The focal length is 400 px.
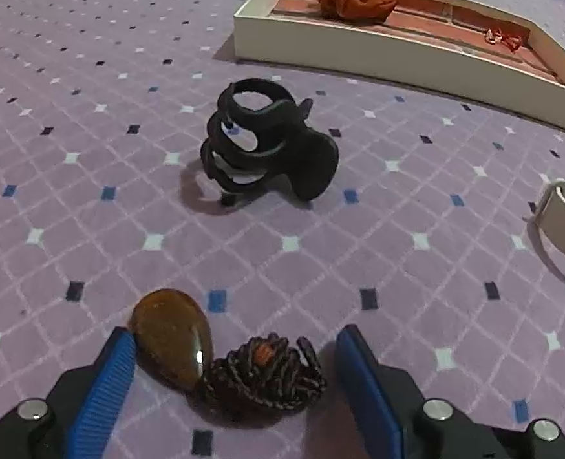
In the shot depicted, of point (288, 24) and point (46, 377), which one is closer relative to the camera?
point (46, 377)

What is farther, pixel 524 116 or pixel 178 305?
pixel 524 116

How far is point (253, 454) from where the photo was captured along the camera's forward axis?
3.95 inches

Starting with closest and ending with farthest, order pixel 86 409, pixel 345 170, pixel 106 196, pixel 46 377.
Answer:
pixel 86 409 < pixel 46 377 < pixel 106 196 < pixel 345 170

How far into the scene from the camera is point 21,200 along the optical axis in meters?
0.16

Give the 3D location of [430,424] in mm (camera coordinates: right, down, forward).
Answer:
(31, 39, 70)

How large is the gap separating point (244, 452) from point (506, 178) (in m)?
0.19

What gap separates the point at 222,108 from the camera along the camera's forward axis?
0.492ft

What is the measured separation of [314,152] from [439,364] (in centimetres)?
9.3

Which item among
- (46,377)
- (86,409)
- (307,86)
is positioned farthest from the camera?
(307,86)

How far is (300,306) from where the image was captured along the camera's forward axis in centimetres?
13.5

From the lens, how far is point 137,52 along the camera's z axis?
11.14 inches

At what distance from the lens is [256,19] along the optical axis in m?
0.25

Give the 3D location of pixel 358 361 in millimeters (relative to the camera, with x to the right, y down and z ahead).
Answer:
(20, 34, 97)

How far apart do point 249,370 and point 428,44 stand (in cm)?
24.3

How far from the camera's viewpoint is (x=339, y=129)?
0.697ft

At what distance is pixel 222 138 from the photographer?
5.88 inches

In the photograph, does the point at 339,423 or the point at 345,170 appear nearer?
the point at 339,423

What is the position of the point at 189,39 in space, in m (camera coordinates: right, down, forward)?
(-0.076, -0.163, 0.306)

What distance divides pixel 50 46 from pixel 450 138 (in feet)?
1.14

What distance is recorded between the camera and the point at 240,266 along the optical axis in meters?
0.14

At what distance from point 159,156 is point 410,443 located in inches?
6.46

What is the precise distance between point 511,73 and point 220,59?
217 millimetres
